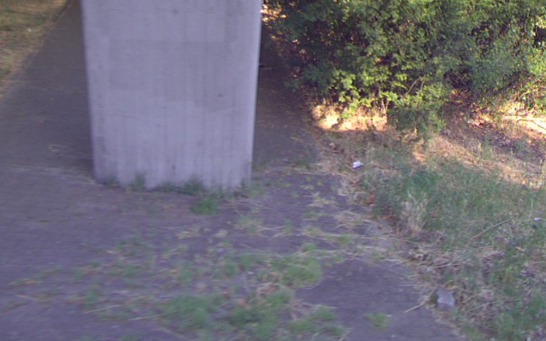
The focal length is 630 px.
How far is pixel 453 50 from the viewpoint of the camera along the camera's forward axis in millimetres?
8117

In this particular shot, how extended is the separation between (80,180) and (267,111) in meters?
3.59

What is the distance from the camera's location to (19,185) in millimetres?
5480

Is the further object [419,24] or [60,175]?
[419,24]

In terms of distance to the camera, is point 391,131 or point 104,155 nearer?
point 104,155

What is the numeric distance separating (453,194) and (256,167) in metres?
2.11

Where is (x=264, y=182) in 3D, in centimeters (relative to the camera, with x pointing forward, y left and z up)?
(645, 7, -11)

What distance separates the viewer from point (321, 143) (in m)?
8.08

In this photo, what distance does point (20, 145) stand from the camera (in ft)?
20.5

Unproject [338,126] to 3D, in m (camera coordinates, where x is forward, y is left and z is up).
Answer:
(8.66, -0.93, 0.58)

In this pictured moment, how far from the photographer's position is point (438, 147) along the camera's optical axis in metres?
8.62

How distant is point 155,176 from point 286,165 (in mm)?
1653

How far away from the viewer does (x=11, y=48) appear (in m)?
8.80

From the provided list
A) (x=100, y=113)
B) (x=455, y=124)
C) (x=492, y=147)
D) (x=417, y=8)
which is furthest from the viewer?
(x=455, y=124)

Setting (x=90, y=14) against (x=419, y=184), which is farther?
(x=419, y=184)

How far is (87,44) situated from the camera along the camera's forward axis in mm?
5081

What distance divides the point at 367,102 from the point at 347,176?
192cm

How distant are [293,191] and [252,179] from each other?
1.38ft

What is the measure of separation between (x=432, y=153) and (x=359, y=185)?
202 centimetres

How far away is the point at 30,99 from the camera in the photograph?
24.1 ft

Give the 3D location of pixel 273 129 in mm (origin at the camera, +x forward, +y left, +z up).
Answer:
(8236, -18, 526)

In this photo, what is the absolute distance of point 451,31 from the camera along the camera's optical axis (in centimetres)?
830

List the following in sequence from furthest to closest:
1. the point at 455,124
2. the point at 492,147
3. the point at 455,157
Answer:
1. the point at 455,124
2. the point at 492,147
3. the point at 455,157
